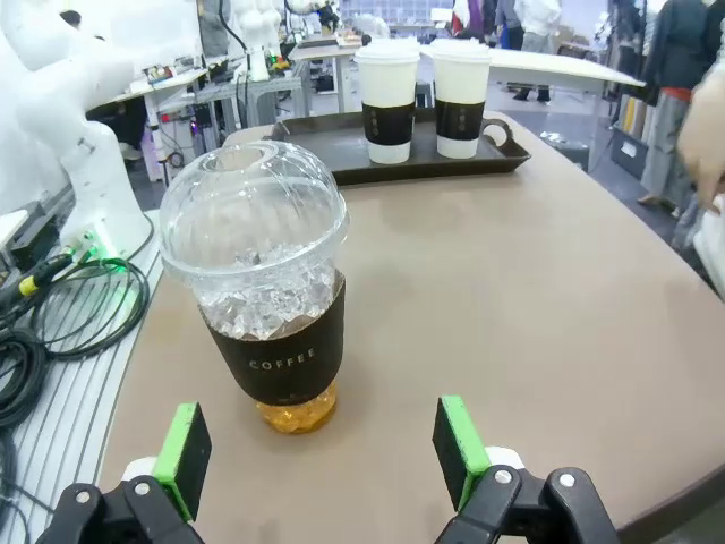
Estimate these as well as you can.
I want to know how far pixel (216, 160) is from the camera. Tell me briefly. It's about 17.4 cm away.
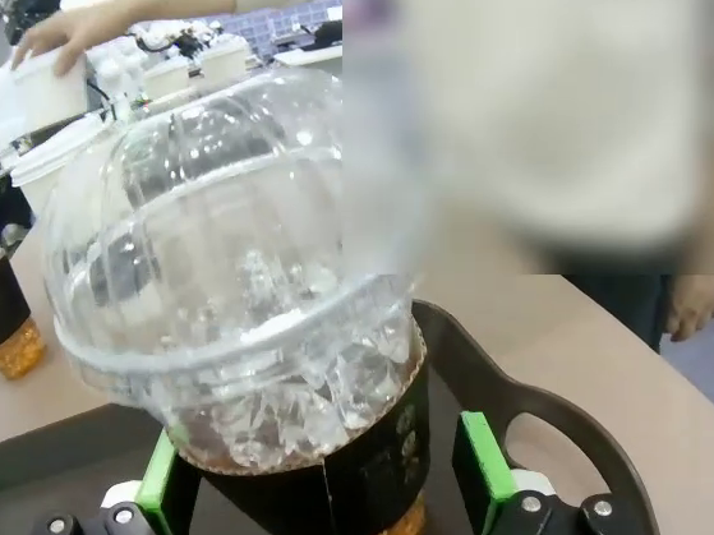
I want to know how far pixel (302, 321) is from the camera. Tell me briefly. It's about 8.1 cm away.
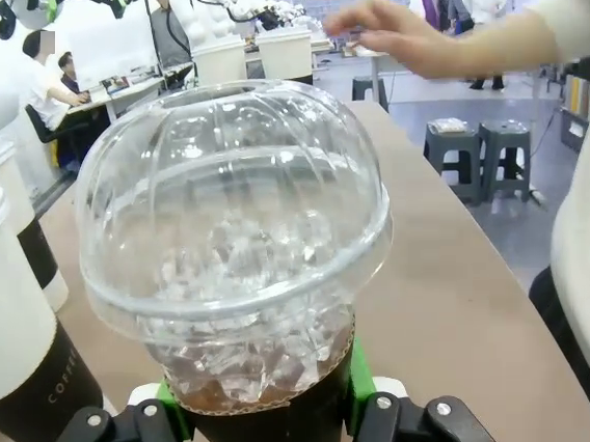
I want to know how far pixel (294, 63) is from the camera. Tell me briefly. It's about 53.2 cm away.
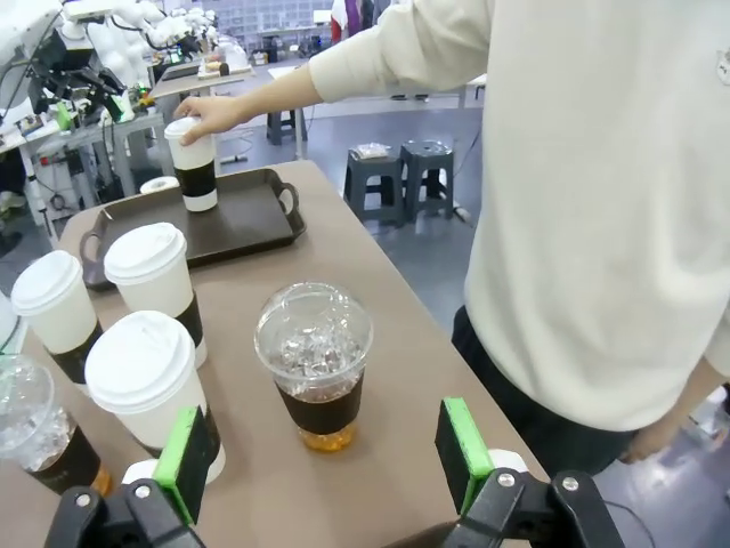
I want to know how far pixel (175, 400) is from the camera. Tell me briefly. It's about 26.3 cm away.
